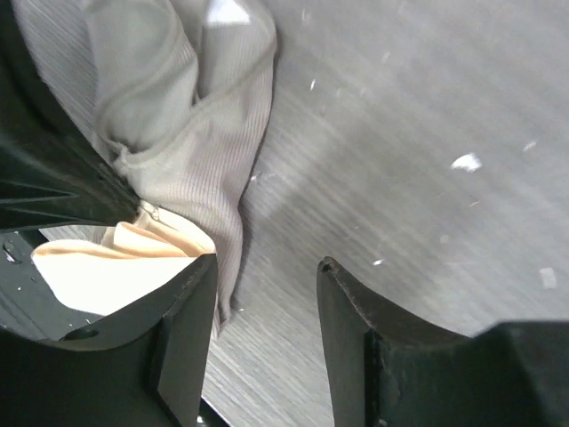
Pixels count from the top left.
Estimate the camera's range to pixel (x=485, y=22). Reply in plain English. It's roughly 177 millimeters from the lens.
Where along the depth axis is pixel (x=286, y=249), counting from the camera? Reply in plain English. 204 millimeters from the camera.
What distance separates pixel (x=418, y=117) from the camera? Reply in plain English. Estimated at 186 millimeters.
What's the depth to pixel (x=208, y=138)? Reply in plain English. Around 187 millimeters.
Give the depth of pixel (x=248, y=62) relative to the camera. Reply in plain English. The depth is 199 millimeters.
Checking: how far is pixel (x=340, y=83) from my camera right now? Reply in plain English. Roughly 192 millimeters from the viewpoint.
